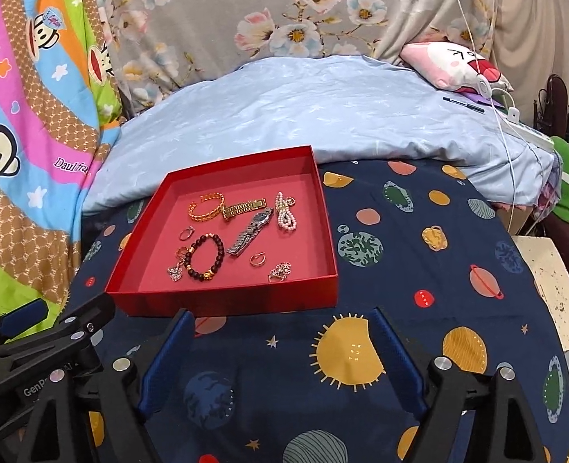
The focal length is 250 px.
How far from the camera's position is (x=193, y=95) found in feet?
2.810

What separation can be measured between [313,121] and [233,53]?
2.420 ft

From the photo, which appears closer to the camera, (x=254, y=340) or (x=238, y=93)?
(x=254, y=340)

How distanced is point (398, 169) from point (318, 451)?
380 millimetres

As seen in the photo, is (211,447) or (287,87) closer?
(211,447)

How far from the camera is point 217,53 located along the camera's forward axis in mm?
878

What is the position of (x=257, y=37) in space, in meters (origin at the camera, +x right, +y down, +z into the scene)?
(-0.108, -0.816, 0.834)

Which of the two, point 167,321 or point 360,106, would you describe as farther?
point 360,106

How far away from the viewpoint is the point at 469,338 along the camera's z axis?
0.173m

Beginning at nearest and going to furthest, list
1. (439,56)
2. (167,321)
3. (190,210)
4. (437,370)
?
(437,370) → (167,321) → (190,210) → (439,56)

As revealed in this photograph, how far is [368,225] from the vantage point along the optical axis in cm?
29.6

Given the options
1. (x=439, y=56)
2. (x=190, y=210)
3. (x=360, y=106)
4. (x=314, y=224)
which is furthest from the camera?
(x=439, y=56)

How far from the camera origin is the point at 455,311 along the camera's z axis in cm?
19.6

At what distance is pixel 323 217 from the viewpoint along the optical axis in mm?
273

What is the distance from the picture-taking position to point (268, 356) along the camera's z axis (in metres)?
0.201

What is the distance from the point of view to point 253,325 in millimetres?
224

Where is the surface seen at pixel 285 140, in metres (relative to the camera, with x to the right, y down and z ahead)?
(0.003, -0.160, 0.425)

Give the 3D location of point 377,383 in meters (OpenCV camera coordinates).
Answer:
(0.076, 0.122, 0.169)

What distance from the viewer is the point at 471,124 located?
446 millimetres

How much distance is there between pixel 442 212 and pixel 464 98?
0.659 m

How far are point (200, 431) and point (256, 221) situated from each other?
246mm

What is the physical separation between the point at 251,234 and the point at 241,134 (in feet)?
0.843
